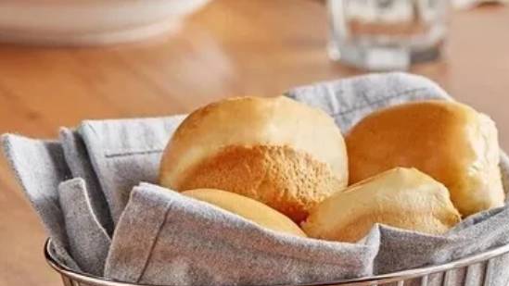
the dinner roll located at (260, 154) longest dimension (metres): 0.07
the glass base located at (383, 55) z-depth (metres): 1.52
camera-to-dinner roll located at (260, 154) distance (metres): 0.97
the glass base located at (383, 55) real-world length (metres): 0.07
